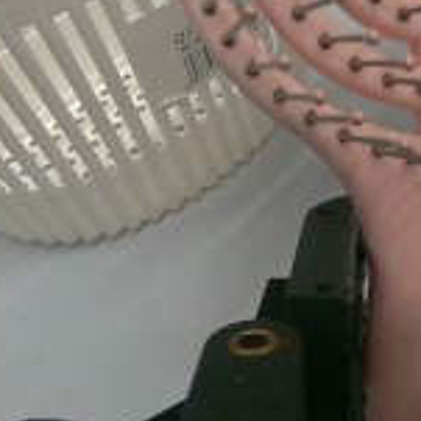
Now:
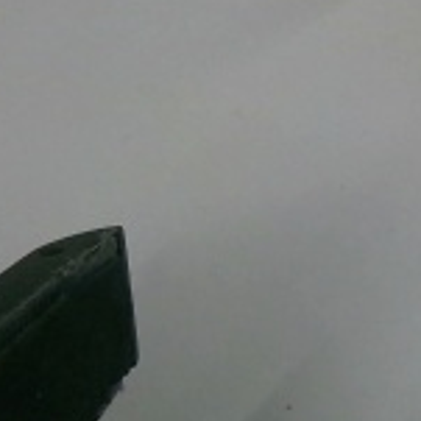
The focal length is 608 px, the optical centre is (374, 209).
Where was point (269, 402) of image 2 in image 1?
out of view
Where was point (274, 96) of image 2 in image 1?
out of view
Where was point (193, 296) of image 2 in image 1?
out of view
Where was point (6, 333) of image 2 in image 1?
on the gripper
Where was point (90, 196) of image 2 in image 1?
out of view
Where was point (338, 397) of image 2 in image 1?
out of view
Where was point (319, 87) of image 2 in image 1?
out of view
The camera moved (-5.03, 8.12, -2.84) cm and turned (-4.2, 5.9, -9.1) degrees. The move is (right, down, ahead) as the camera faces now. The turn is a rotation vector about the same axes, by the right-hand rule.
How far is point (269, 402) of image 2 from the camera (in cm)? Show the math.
Same point in image 1: out of view, so can't triangulate
Depth by eye ≈ 13.0 cm
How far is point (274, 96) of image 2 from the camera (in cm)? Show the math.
Same point in image 1: out of view, so can't triangulate
Depth by eye ≈ 18.4 cm
